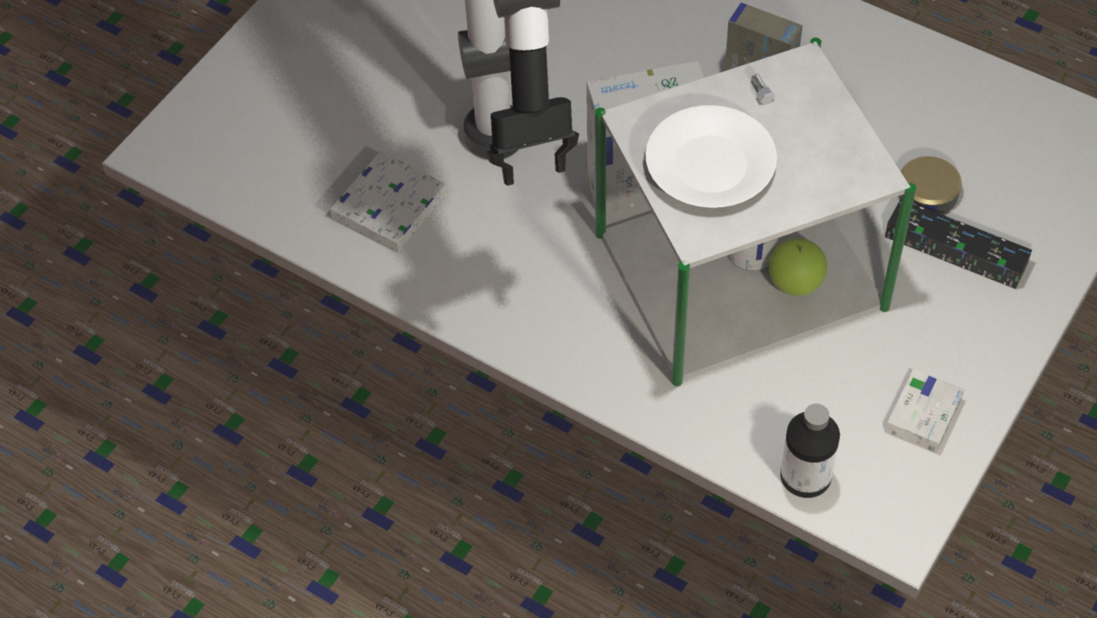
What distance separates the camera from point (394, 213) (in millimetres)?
2598

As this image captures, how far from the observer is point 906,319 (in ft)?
8.215

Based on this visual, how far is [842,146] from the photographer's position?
7.672 ft

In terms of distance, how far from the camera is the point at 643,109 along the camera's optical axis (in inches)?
93.71

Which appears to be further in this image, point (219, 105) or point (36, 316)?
point (36, 316)

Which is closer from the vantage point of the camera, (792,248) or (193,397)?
(792,248)

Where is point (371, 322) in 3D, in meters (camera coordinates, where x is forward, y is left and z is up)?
(3.367, 0.316, -0.025)

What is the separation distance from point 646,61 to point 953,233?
1.750ft

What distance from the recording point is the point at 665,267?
2.549 meters

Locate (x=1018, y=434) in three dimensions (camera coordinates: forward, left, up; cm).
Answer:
(320.4, -80.0, -21.4)

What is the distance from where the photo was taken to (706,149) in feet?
7.664

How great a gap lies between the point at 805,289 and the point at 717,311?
12.0 cm

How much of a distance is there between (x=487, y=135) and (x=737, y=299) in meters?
0.433

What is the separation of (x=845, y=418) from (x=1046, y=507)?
2.802 ft

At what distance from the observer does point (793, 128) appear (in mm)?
2357

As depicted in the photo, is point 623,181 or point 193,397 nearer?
point 623,181

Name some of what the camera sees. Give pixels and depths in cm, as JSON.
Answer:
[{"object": "plate", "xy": [711, 156], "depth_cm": 233.0}]

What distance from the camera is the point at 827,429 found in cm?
226.4
